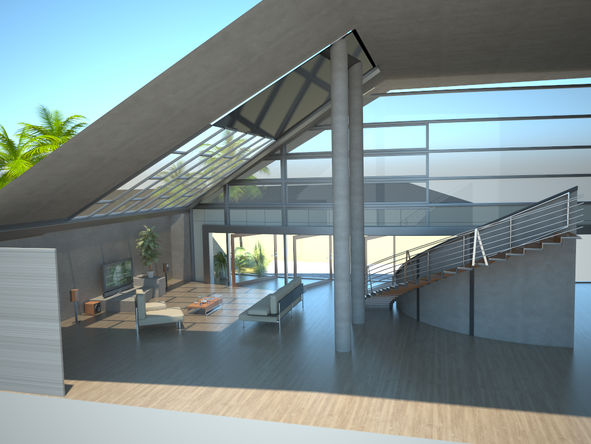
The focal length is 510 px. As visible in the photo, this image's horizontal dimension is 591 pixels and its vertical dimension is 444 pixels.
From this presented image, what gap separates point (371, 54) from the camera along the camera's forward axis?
43.8 feet

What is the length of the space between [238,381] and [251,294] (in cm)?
769

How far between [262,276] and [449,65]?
1023cm

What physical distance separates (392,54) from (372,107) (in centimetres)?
383

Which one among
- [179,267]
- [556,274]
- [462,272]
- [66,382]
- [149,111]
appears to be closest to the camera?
[149,111]

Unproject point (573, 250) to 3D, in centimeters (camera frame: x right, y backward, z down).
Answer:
(619, -1137, 62)

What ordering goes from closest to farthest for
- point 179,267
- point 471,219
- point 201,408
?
point 201,408 < point 471,219 < point 179,267

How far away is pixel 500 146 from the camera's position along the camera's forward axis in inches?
653

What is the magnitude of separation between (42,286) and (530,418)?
8.73 m

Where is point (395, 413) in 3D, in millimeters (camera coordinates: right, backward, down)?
(1662, -8542, 3183)

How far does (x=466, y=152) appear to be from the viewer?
16.7 m

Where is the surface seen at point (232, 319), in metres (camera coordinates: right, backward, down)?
(-1.77, -14.51, 2.77)

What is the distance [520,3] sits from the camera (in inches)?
380

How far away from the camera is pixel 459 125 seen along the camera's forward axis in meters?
16.7

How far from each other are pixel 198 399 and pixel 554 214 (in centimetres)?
853

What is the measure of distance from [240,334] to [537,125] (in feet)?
37.6

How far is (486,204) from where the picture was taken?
54.9 ft

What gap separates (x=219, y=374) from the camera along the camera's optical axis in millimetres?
10432

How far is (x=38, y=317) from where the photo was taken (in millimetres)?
9481

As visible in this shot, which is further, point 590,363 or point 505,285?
point 505,285

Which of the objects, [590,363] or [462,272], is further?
[462,272]

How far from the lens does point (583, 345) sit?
1171cm

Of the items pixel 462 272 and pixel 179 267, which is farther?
pixel 179 267
